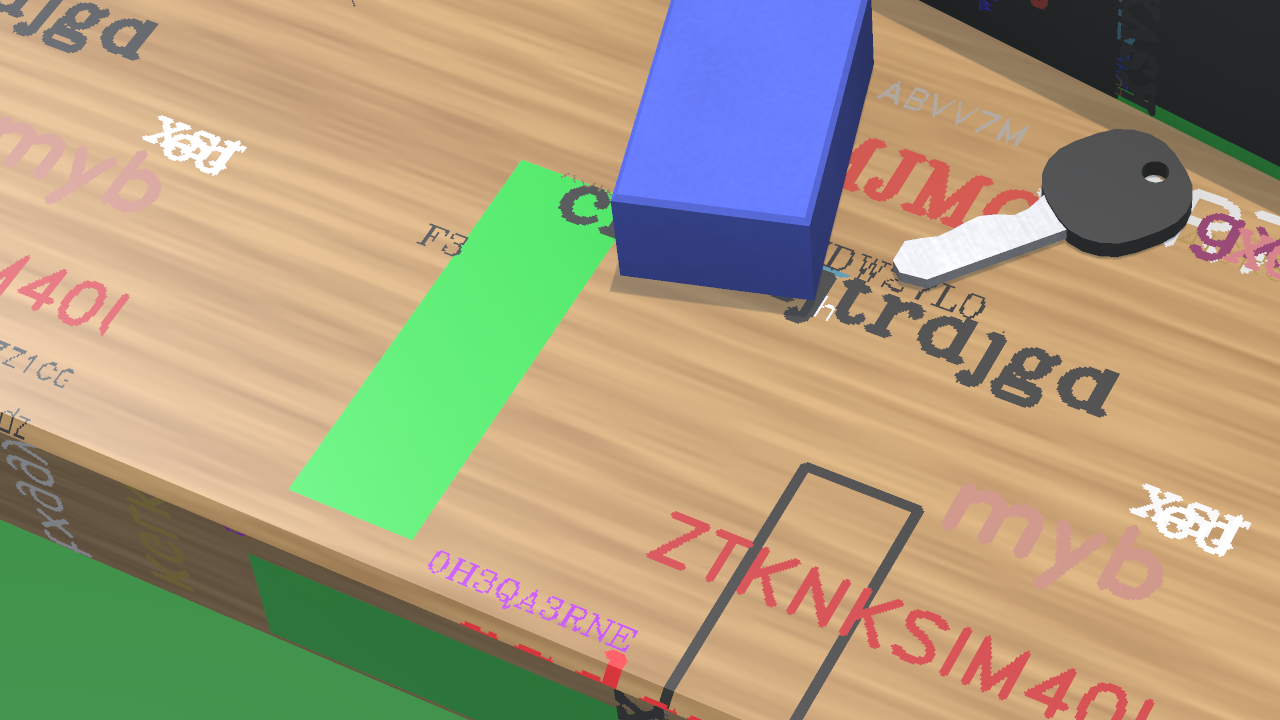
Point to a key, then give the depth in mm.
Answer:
(1071, 208), 526 mm

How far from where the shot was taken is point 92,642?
53.23 inches

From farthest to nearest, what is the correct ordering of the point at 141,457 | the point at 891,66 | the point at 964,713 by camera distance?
the point at 891,66 → the point at 141,457 → the point at 964,713

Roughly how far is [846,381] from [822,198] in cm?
2.6

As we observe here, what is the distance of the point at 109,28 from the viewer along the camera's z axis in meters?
0.567

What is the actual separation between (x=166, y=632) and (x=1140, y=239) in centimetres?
87.4

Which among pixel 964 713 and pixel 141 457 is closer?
pixel 964 713

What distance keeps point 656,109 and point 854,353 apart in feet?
0.149

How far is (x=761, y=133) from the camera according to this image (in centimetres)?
51.9

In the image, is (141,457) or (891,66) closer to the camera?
(141,457)

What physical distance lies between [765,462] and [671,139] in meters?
0.049

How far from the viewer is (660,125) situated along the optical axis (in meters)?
0.522

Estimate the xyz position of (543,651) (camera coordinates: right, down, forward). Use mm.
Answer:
(-13, 39, 492)

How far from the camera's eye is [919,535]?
1.631 ft

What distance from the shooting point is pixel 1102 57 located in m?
0.537

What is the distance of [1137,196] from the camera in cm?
52.7

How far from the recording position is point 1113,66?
21.11 inches

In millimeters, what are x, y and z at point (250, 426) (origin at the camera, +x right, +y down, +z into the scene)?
(-55, 9, 517)
